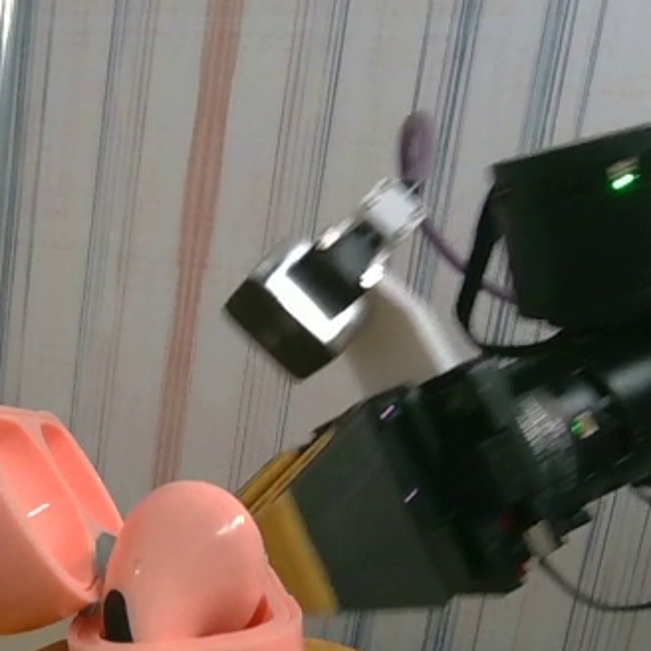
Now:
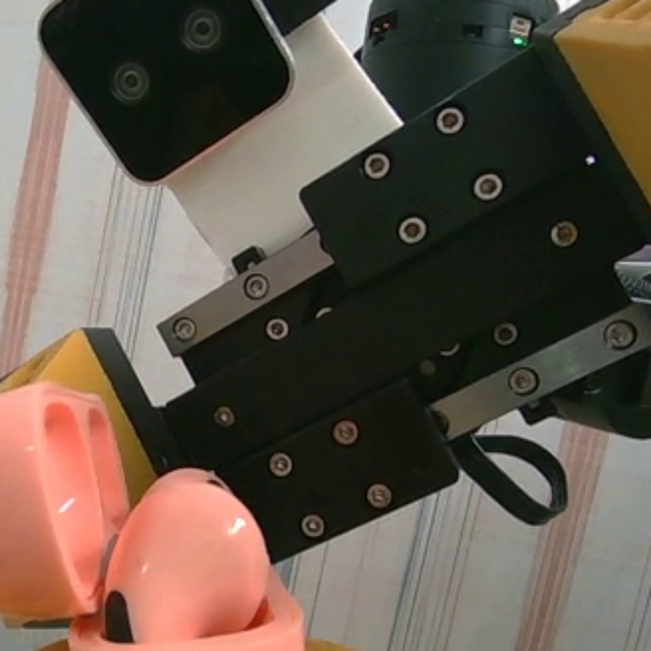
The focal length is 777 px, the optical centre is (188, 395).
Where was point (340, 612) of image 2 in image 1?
hidden
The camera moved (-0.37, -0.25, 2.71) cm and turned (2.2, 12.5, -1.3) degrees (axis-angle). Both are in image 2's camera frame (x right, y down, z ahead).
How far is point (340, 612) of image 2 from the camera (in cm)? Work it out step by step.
Same point in image 1: hidden, so can't triangulate
Estimated depth ≈ 70.8 cm
